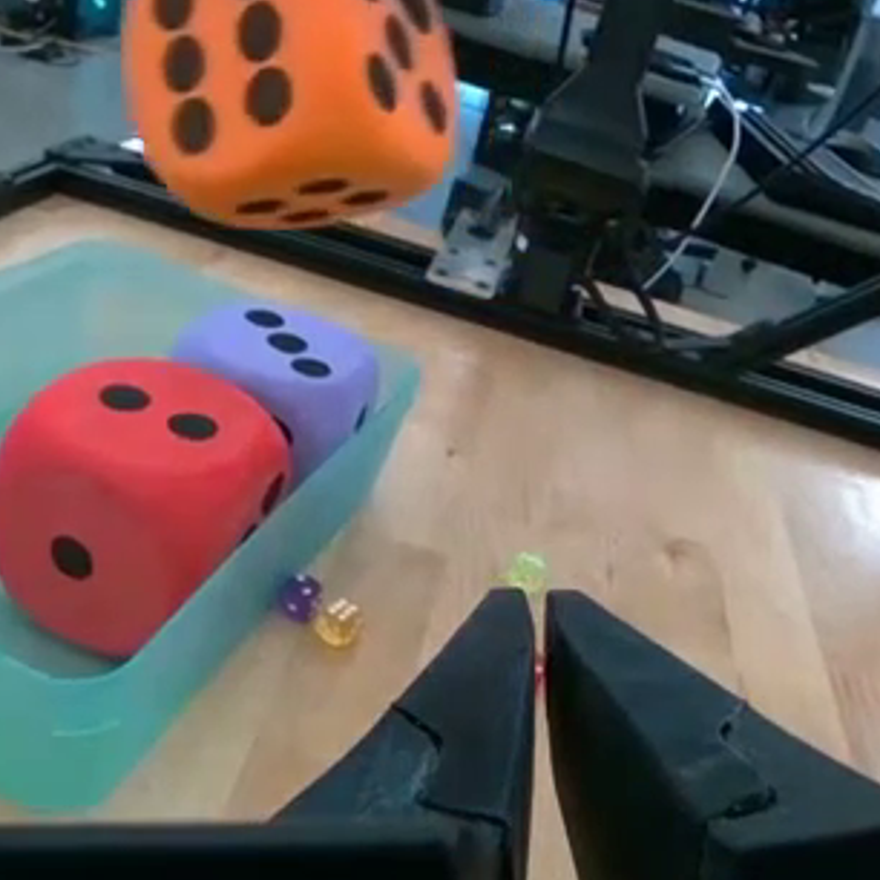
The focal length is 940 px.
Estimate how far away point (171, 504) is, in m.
0.298
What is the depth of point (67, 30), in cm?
454.8
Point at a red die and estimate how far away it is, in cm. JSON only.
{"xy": [139, 473], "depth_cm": 29.5}
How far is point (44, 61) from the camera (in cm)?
412.1
